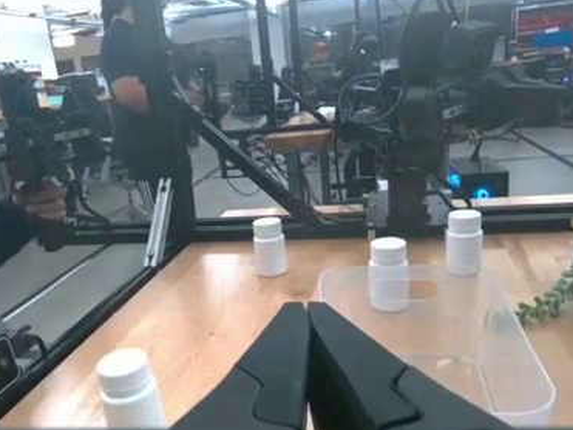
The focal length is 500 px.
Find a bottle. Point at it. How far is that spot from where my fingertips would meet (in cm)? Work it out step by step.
Where the fingertips would meet: at (310, 332), depth ≈ 10.9 cm
Bottle: at (128, 384), depth ≈ 33.4 cm
Ahead = object depth - fingertip depth = 33.4 - 10.9 = 22.5 cm
Right of the fingertips ≈ -10.1 cm
Down from the fingertips ≈ 7.4 cm
Total distance = sqrt(ahead^2 + right^2 + down^2) = sqrt(22.5^2 + (-10.1)^2 + 7.4^2) = 25.7 cm
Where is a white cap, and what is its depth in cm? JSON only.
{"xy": [465, 217], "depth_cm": 57.0}
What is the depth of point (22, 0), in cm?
381.6
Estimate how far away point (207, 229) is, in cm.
81.3
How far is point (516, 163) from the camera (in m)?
3.521
